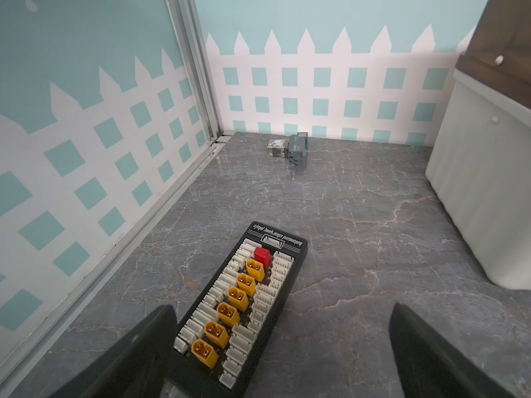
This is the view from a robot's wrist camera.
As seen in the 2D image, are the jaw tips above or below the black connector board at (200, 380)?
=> In the 2D image, the jaw tips are above the black connector board at (200, 380).
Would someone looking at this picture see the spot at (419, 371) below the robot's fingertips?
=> Yes.
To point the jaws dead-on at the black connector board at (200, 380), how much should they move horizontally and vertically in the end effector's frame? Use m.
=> Shift 0.054 metres left and 0.085 metres down.
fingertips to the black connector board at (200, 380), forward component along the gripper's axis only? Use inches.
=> Approx. 0.7 inches.
